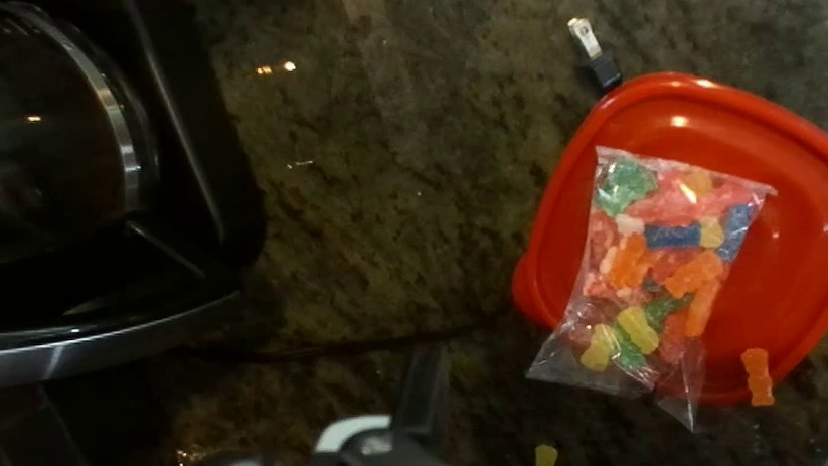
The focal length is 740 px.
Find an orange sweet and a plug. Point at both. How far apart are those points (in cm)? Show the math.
Orange sweet: pixel (757, 376), depth ≈ 38.2 cm
Plug: pixel (596, 52), depth ≈ 34.8 cm
Offset in the image plane ≈ 17.9 cm
Depth offset = 38.2 − 34.8 = 3.4 cm
Straight-line distance = √(offset in the image plane² + depth offset²) = √(17.9² + 3.4²) = 18.2 cm
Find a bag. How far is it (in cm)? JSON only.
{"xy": [659, 263], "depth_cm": 35.8}
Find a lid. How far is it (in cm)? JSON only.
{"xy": [800, 254], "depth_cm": 36.5}
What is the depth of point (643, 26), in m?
0.359
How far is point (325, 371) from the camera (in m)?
0.474
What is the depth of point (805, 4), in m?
0.338
